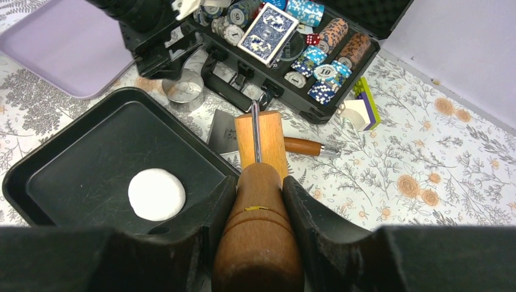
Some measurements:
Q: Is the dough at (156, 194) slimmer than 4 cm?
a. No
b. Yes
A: a
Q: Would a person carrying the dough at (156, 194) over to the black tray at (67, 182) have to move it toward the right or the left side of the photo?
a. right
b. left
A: b
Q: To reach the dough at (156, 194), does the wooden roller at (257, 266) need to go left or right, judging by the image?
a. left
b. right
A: a
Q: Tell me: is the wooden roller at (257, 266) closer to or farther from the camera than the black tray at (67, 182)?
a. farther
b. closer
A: b
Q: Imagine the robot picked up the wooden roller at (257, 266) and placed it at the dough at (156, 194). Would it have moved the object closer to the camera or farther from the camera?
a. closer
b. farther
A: b
